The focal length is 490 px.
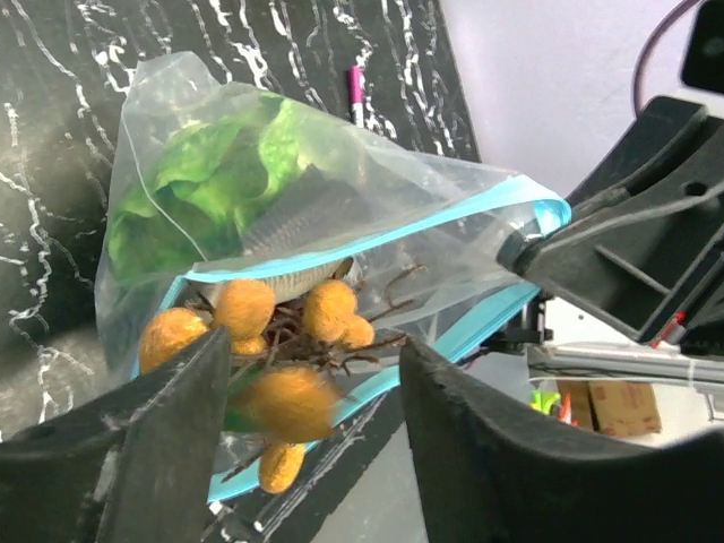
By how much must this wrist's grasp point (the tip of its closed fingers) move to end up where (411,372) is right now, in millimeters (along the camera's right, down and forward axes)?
(28, 5, -25)

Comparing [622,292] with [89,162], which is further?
[89,162]

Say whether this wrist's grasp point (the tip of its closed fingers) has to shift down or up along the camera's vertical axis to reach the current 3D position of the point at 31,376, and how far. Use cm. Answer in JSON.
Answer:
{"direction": "down", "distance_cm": 4.8}

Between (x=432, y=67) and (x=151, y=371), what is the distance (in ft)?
2.27

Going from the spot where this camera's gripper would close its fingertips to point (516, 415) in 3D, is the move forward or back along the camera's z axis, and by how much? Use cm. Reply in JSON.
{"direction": "back", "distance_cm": 6.6}

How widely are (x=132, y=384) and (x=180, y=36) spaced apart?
0.38m

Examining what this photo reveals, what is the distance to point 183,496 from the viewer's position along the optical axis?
0.10 metres

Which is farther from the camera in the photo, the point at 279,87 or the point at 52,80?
the point at 279,87

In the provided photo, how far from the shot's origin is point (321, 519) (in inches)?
19.71

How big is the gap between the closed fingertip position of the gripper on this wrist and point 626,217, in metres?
0.13

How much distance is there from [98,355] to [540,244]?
301mm

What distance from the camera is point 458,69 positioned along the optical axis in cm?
76.3

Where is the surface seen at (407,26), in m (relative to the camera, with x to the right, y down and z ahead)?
(0.059, -0.325, 0.656)

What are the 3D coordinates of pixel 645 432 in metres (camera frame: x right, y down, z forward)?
(1.634, 0.936, 2.957)

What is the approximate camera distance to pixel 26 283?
29.7 cm

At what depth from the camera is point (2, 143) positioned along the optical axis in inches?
11.38

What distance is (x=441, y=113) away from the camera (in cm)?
71.8

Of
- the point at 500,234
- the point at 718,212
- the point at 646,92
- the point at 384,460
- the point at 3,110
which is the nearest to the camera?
the point at 500,234

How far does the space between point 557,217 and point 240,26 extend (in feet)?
1.22

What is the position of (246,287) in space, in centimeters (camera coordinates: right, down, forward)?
(-3.5, 0.5, 14.6)

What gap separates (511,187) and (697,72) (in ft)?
0.46

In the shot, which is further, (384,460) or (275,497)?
(384,460)

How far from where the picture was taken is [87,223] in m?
0.33

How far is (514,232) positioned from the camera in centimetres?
18.7

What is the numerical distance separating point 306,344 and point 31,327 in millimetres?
239

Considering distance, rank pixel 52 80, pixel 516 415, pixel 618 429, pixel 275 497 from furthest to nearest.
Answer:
1. pixel 618 429
2. pixel 275 497
3. pixel 52 80
4. pixel 516 415

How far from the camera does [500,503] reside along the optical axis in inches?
2.52
